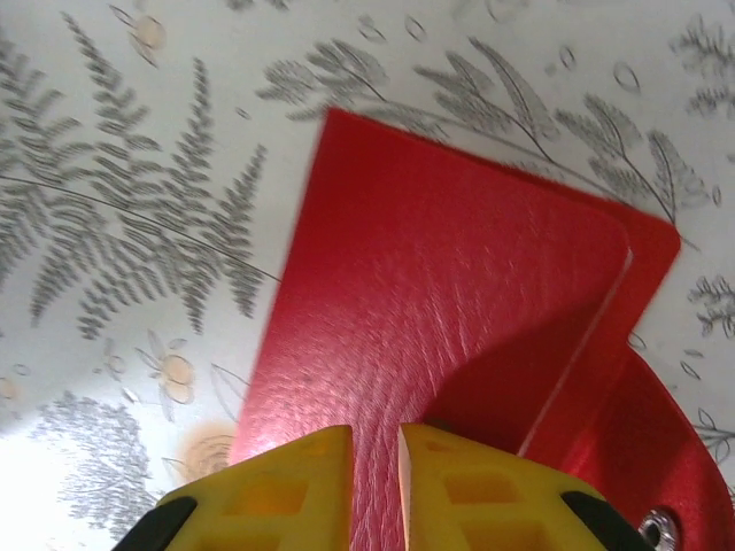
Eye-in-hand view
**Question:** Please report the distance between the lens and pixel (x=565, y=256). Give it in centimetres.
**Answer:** 10.1 centimeters.

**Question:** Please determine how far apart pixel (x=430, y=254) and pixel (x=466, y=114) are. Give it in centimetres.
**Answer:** 3.4 centimeters.

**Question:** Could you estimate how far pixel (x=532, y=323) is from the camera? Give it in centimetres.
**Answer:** 10.5 centimeters.

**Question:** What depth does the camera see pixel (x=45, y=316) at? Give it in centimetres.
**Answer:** 15.6 centimeters.

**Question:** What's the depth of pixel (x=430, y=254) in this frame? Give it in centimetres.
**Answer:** 10.9 centimeters.

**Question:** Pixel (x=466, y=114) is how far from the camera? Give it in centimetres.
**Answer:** 10.5 centimeters.

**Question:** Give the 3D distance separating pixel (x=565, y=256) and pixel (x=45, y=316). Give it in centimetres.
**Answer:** 16.8 centimeters.

